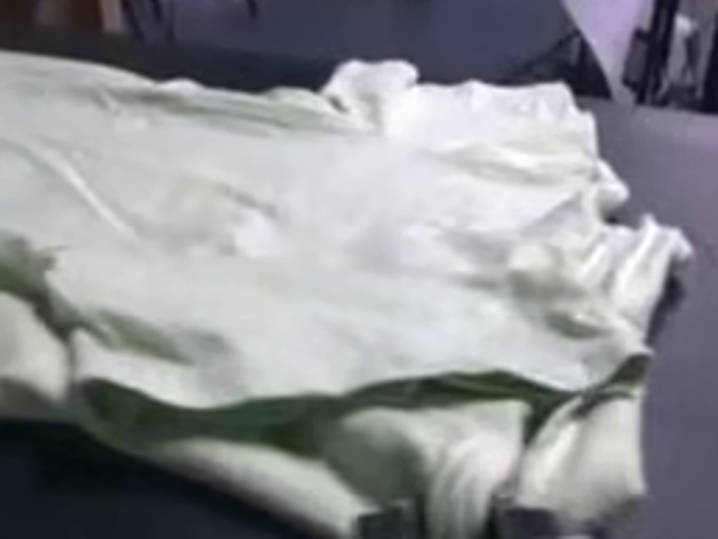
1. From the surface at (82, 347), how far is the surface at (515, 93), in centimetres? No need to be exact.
39 centimetres
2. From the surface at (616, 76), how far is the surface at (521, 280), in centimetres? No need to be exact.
296 centimetres
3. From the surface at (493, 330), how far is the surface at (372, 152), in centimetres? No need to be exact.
19 centimetres
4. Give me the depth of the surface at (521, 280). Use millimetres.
315 millimetres
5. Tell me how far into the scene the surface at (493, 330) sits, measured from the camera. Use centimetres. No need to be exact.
29 centimetres
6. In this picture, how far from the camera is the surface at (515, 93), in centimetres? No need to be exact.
59 centimetres
